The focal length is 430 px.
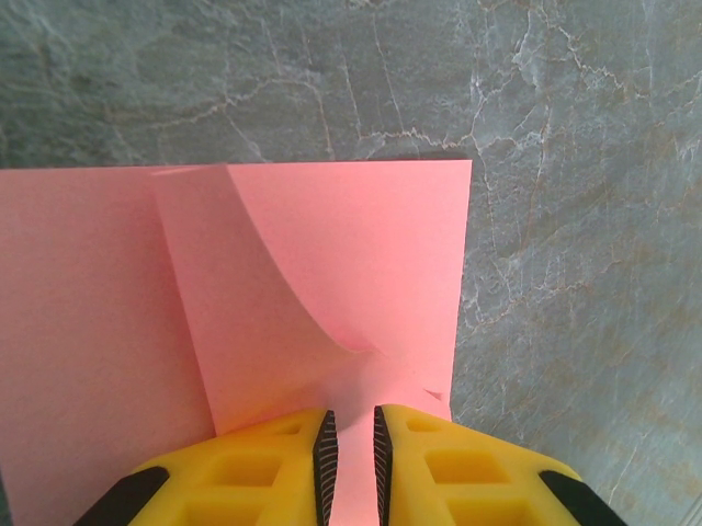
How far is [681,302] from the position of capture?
0.810 ft

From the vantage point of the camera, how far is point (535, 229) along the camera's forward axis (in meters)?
0.129

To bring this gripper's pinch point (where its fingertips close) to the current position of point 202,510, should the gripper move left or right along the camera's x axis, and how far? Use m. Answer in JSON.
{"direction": "left", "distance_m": 0.021}

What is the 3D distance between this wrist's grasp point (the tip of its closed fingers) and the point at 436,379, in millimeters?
30

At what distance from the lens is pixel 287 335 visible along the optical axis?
81mm

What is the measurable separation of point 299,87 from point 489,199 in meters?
0.061

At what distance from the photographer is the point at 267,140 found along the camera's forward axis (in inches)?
2.78

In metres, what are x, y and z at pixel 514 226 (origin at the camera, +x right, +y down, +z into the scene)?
(0.048, -0.011, 0.121)

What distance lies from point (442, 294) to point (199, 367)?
0.198 feet

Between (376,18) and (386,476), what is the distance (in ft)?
0.270

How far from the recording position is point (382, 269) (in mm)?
92

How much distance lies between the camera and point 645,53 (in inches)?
5.79

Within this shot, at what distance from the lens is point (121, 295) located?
6.2cm

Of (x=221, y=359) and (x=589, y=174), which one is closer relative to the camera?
(x=221, y=359)

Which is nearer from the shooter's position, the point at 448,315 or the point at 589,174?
the point at 448,315

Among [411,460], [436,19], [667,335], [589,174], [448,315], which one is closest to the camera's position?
[411,460]

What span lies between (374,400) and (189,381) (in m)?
0.045

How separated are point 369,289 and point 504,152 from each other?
0.174 ft

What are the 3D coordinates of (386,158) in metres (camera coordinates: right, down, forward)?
(0.008, -0.021, 0.087)

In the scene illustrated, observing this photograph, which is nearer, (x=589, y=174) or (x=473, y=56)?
(x=473, y=56)

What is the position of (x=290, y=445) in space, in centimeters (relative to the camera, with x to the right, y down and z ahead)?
(-0.9, 3.0, 7.1)

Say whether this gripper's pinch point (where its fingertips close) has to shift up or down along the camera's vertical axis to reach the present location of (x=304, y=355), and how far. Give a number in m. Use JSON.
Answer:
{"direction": "up", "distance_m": 0.017}

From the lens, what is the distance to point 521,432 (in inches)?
6.08

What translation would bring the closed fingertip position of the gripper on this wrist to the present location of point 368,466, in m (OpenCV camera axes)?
(0.004, 0.014, 0.010)

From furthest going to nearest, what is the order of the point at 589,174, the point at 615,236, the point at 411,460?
the point at 615,236, the point at 589,174, the point at 411,460

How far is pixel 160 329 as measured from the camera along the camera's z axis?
0.067 m

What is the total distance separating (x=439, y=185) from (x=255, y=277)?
1.88 inches
